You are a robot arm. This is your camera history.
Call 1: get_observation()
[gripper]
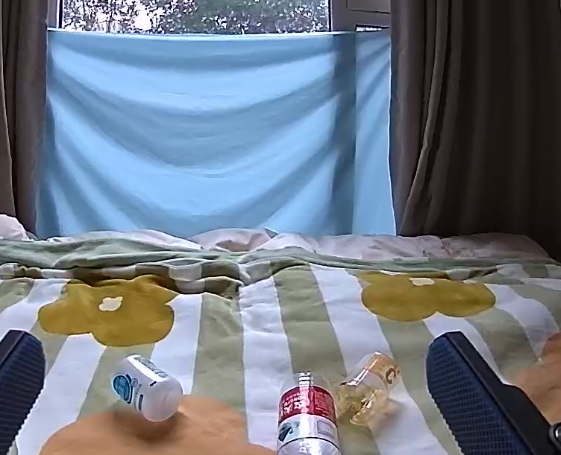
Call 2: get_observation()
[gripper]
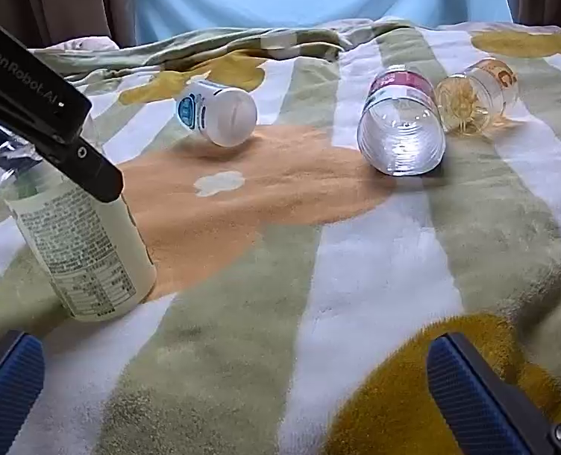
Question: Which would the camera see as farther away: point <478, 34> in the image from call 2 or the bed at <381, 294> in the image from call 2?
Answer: point <478, 34> in the image from call 2

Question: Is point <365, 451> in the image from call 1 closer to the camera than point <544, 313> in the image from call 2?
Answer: No.

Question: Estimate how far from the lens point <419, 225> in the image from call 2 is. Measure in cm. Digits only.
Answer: 25

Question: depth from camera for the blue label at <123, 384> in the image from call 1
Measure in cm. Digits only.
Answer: 50

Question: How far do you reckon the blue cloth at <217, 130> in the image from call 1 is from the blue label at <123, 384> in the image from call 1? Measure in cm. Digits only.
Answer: 93

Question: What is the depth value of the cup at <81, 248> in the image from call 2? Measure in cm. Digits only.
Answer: 22

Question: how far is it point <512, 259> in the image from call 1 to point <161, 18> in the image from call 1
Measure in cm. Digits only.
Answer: 119

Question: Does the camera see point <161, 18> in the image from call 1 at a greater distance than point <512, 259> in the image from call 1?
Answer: Yes.

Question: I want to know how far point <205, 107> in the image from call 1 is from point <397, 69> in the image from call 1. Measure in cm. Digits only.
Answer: 56

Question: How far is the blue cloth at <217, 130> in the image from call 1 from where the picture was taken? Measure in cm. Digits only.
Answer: 131

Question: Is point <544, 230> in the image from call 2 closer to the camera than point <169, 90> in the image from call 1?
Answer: Yes.

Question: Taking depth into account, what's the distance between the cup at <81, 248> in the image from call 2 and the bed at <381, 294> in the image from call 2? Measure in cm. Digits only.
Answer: 15

